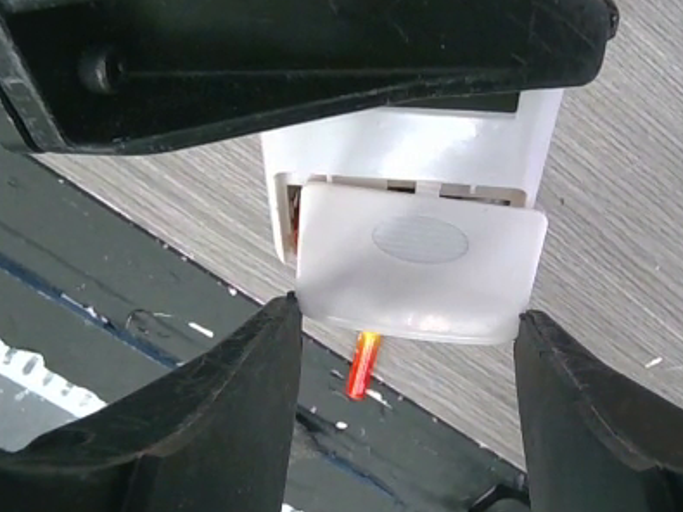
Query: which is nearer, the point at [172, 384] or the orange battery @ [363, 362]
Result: The point at [172, 384].
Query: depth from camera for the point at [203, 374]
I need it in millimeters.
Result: 102 millimeters.
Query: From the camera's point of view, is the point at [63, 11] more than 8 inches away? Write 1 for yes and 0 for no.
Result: 0
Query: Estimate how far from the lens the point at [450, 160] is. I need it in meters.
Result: 0.127 meters.
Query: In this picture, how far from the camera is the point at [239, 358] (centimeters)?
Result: 10.8 centimeters.
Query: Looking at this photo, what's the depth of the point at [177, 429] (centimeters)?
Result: 8.0 centimeters.
